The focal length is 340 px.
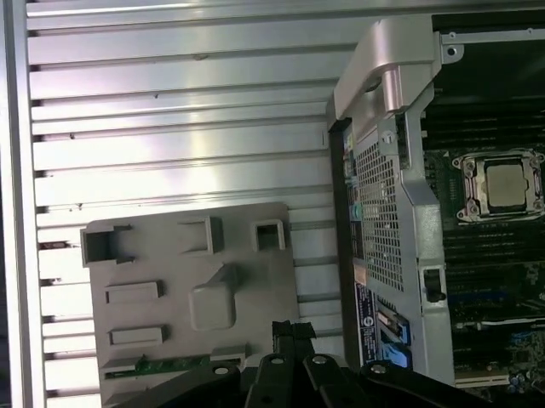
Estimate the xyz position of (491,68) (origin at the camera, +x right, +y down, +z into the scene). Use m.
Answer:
(0.175, -0.112, 0.265)

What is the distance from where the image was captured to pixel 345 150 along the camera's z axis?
1.144ft

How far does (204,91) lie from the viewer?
37.4cm

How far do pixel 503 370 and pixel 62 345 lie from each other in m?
0.47

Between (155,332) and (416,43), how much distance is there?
34.2 centimetres

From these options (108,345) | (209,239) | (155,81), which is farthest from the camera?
(155,81)

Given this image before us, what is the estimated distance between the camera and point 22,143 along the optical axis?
36.7 cm

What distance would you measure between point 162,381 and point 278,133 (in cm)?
29.2

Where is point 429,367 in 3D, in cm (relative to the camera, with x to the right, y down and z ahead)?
(9.4, 9.6, 20.0)

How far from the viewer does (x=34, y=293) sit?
362 millimetres

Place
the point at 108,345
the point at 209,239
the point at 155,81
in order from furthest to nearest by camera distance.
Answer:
1. the point at 155,81
2. the point at 108,345
3. the point at 209,239

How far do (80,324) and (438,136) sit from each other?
17.19 inches

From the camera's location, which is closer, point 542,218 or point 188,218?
point 188,218

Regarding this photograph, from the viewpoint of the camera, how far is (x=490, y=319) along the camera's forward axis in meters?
0.28

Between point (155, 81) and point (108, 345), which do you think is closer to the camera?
point (108, 345)

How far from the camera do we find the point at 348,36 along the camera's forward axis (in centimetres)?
37.8

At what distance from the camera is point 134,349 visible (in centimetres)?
35.2

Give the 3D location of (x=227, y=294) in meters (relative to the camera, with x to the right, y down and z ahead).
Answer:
(-0.030, 0.057, 0.223)

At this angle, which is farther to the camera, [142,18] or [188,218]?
[142,18]

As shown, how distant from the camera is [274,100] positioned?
0.38 meters

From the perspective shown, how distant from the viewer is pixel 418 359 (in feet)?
0.69

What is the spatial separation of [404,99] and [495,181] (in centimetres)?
21.1

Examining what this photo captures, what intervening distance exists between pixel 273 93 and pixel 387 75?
181 mm
